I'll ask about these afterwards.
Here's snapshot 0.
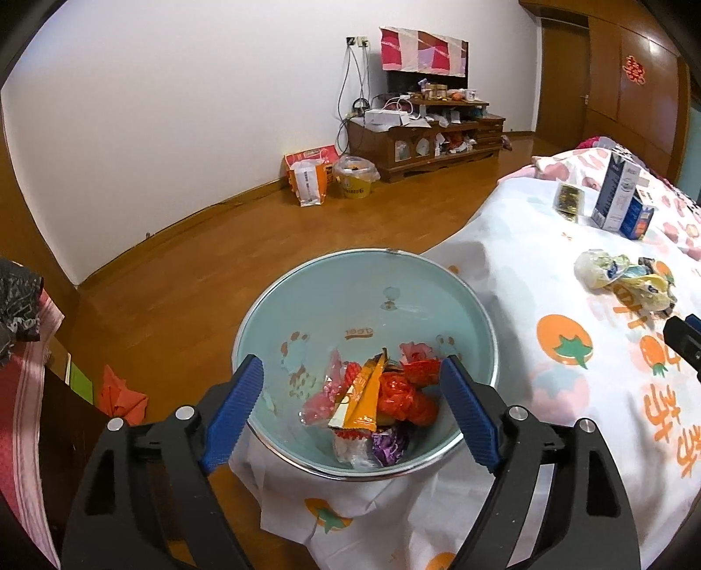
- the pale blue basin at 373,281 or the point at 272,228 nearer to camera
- The pale blue basin at 373,281
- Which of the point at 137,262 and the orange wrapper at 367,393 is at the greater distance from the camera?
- The point at 137,262
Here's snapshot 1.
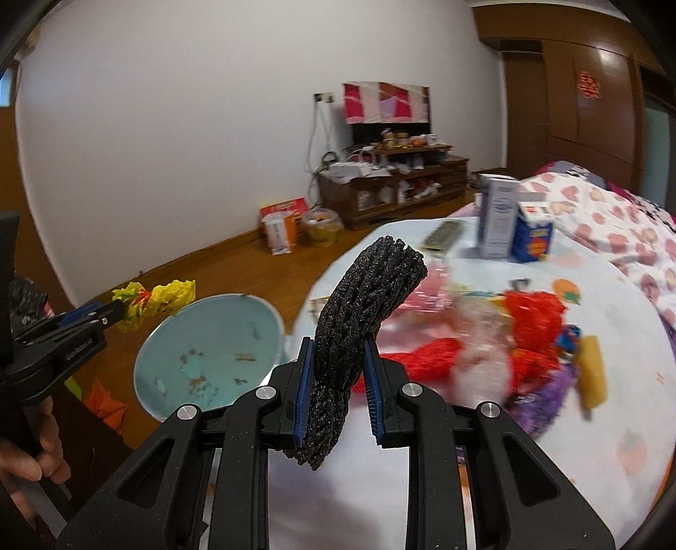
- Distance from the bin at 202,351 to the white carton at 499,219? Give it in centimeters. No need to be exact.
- Around 53 centimeters
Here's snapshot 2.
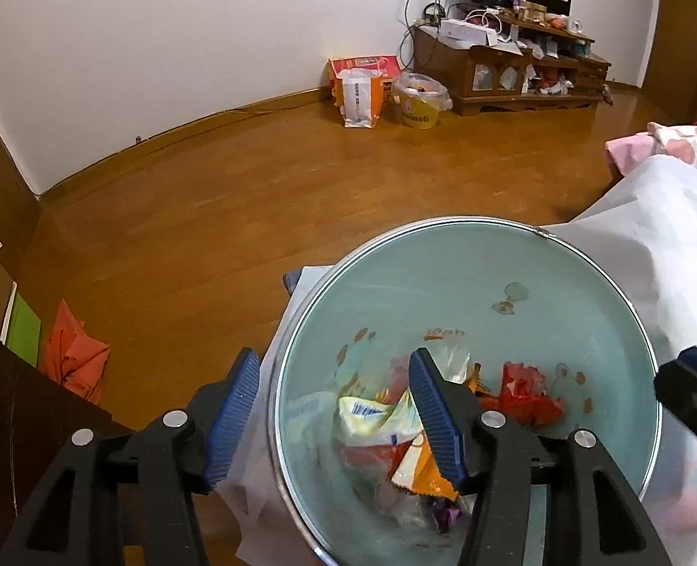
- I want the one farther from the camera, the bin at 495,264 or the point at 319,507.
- The bin at 495,264
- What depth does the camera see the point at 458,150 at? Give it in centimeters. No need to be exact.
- Around 131 centimeters
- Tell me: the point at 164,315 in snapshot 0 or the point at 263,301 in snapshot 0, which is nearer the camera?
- The point at 263,301 in snapshot 0
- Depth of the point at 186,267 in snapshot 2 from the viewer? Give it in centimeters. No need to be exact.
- Around 100 centimeters
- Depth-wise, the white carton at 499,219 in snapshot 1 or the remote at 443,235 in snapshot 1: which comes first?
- The white carton
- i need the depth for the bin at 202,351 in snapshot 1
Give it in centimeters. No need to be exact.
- Around 40 centimeters
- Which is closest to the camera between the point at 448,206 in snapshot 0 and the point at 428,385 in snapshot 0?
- The point at 428,385 in snapshot 0
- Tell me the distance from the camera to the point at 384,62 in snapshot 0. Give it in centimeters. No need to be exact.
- Around 138 centimeters
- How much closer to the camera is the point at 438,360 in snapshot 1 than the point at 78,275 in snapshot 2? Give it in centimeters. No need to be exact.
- 79 centimeters
